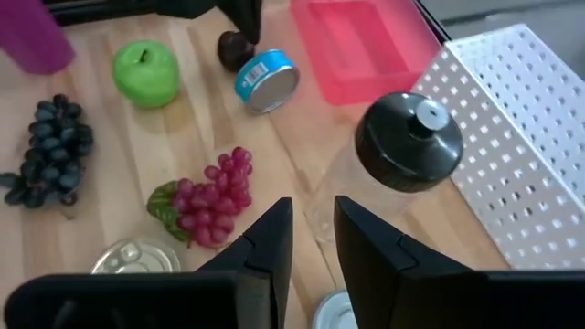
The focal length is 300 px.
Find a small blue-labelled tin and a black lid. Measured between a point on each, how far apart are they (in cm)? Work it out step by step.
Small blue-labelled tin: pixel (267, 81), depth ≈ 36.4 cm
Black lid: pixel (409, 140), depth ≈ 18.0 cm
Gap in the image plane ≈ 13.1 cm
Depth gap = 36.4 - 18.0 = 18.4 cm
Total distance = sqrt(gap in the image plane^2 + depth gap^2) = sqrt(13.1^2 + 18.4^2) = 22.6 cm
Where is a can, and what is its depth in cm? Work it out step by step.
Location: (141, 255)
Edge pixels: (101, 256), (176, 254)
Span in pixels = sqrt((176 - 101)^2 + (256 - 254)^2) = 75 px
Actual span ≈ 6.9 cm
Distance from the camera = focal length * actual span / span in pixels = 300 * 6.9 / 75 = 27.6 cm
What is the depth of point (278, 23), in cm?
51.7
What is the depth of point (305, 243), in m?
0.35
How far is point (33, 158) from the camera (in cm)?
31.8
